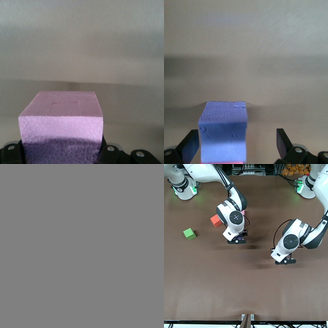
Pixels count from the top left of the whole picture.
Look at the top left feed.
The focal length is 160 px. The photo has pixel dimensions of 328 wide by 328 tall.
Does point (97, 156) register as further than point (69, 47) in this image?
No

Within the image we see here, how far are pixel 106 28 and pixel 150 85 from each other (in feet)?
0.314

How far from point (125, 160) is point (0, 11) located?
21.1cm

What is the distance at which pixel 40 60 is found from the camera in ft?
0.681

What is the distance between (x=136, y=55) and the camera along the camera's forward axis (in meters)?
0.201

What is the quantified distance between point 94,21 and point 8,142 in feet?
0.757

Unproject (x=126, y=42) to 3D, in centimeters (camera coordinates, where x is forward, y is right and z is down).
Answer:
(19.6, 5.6, -4.9)

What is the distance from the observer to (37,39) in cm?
19.9

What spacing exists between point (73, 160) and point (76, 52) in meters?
0.129

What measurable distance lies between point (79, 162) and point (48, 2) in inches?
6.87

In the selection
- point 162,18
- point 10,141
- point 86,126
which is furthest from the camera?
point 10,141

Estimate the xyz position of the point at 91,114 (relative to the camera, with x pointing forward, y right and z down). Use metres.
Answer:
(0.117, 0.007, 0.024)

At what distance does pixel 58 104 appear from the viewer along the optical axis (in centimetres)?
13.4

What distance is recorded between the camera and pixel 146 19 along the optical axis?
0.187 metres

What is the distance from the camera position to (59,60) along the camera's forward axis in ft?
0.678

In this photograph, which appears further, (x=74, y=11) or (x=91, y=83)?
(x=91, y=83)

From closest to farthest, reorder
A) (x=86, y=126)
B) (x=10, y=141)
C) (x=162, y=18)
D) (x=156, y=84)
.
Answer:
1. (x=86, y=126)
2. (x=162, y=18)
3. (x=156, y=84)
4. (x=10, y=141)

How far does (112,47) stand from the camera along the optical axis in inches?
7.82

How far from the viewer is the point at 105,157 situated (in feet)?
0.339

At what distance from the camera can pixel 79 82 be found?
0.216 meters

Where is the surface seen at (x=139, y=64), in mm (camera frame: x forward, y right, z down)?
(205, 74, -23)

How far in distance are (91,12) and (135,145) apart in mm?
203

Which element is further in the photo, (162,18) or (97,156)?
(162,18)
